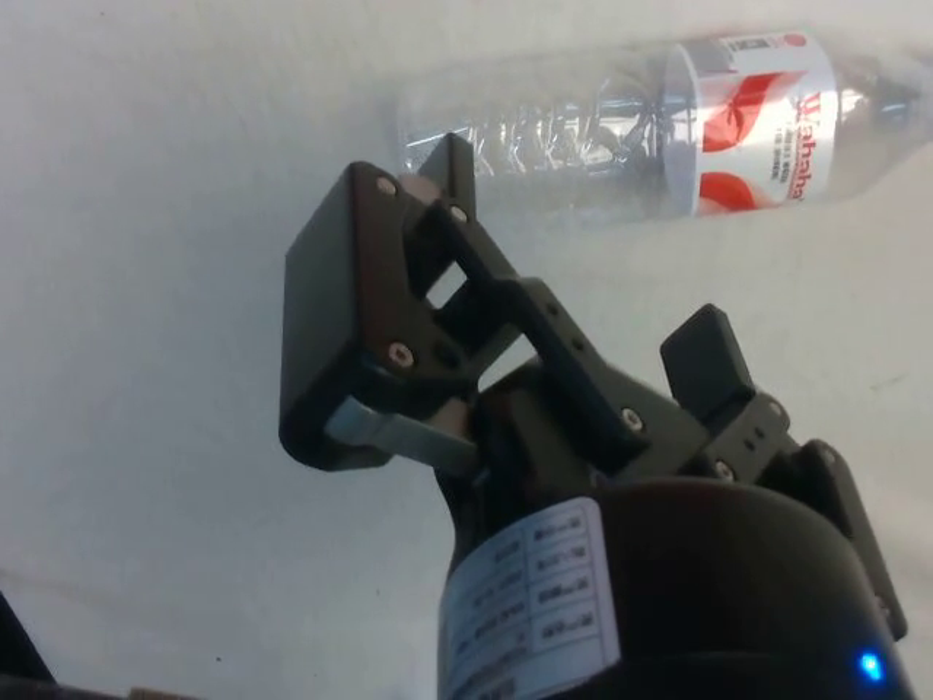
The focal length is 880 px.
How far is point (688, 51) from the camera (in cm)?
33.2
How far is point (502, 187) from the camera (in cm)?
39.3
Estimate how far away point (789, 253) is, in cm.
41.7
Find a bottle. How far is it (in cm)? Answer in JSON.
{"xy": [697, 127], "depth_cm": 31.5}
